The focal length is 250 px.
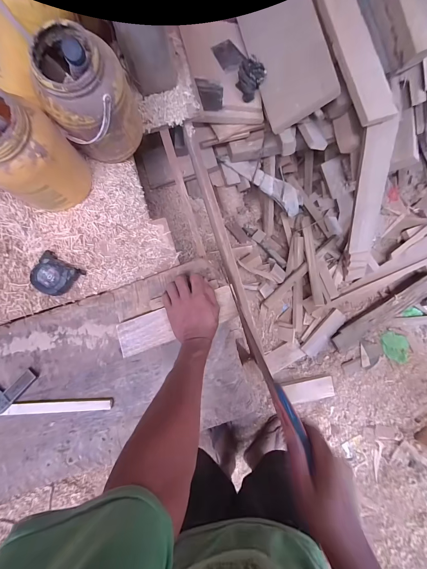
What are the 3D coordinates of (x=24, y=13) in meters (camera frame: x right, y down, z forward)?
(-0.318, -0.455, 0.414)

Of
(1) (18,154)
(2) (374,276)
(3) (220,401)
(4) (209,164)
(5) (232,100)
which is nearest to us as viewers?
(1) (18,154)

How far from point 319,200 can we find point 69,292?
1153mm

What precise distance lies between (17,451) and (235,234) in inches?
38.08

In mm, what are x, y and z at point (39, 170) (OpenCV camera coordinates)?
(-310, -203, 439)

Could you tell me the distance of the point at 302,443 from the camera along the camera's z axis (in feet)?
1.11

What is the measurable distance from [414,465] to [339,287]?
0.95 metres

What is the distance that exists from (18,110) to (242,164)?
0.70m

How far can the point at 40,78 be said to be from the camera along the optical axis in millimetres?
395

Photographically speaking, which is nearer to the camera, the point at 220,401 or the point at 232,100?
the point at 220,401

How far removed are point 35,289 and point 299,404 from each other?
121.3 centimetres

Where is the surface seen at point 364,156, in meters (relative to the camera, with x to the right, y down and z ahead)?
(0.466, -0.396, 0.762)

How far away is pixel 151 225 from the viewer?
60.4 cm

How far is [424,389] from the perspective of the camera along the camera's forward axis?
122.7 centimetres

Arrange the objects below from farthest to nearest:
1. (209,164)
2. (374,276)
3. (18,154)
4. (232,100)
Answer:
(374,276) → (209,164) → (232,100) → (18,154)

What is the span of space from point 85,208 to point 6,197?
17.2 cm

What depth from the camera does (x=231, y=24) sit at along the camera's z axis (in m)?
0.78

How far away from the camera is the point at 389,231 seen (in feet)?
3.90

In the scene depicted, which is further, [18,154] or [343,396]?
[343,396]

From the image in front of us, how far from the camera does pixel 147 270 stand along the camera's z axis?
1.936 feet

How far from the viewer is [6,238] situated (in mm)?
567

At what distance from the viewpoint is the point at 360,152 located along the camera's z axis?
766 mm

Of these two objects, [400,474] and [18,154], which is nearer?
[18,154]
